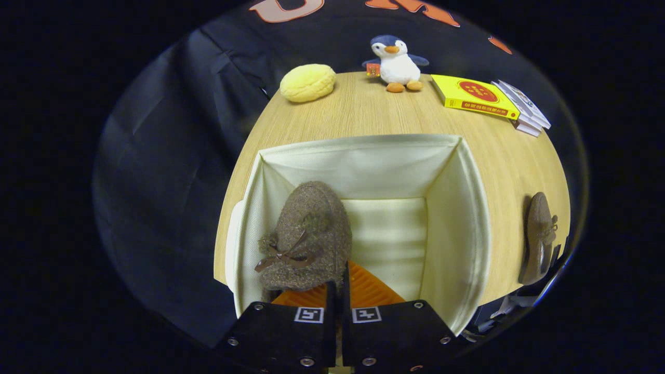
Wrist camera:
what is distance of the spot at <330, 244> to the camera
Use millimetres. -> About 124 millimetres.
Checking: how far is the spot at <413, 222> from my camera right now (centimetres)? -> That's 23.2 centimetres.
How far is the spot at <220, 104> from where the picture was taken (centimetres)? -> Maybe 55.5 centimetres.
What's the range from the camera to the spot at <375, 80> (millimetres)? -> Somewhere near 424 millimetres.
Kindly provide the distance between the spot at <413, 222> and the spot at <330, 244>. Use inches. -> Close to 6.3 inches.
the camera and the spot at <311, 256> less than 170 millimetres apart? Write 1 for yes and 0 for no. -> 1
